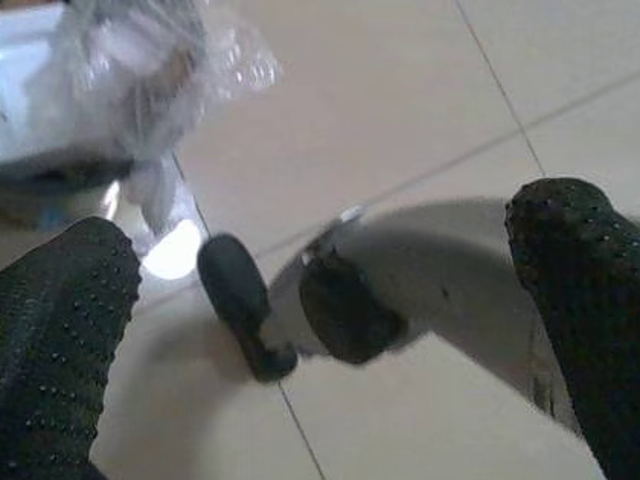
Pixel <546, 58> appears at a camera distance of 37.5 in.
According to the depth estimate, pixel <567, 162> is 37.1 in from the camera.
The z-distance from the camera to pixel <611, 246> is 3.2 in.
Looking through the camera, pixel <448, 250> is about 11.4 in away.
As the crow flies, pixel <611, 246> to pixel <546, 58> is 38.1 in.
